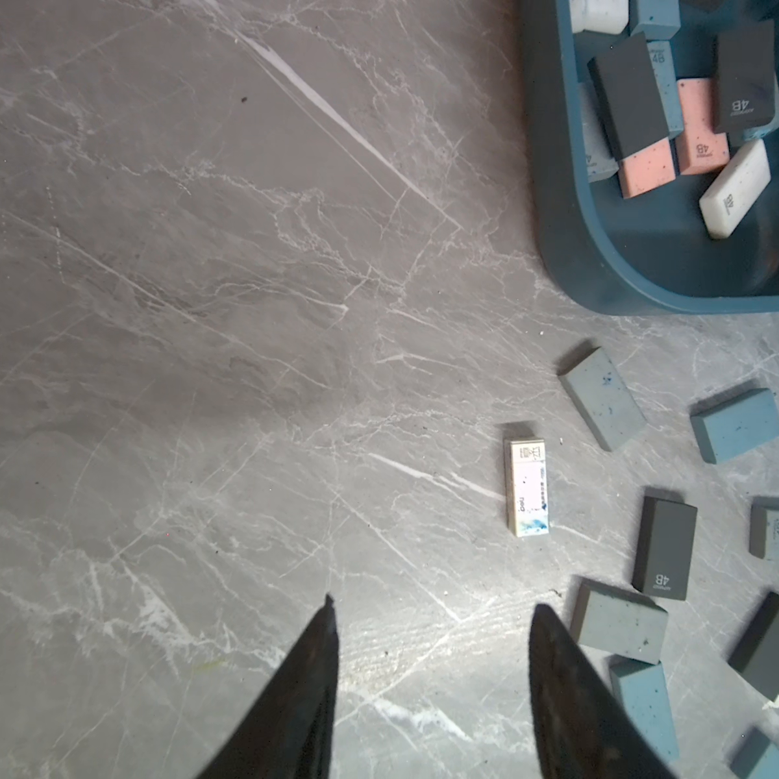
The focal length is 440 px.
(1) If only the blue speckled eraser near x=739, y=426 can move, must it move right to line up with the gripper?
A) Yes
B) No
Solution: B
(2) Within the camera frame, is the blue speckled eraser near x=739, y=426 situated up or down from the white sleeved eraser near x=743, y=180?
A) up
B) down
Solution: B
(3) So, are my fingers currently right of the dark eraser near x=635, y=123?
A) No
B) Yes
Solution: A
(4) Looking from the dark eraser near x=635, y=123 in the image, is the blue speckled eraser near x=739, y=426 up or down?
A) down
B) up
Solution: A
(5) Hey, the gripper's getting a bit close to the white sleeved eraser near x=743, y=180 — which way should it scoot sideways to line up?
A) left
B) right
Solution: B
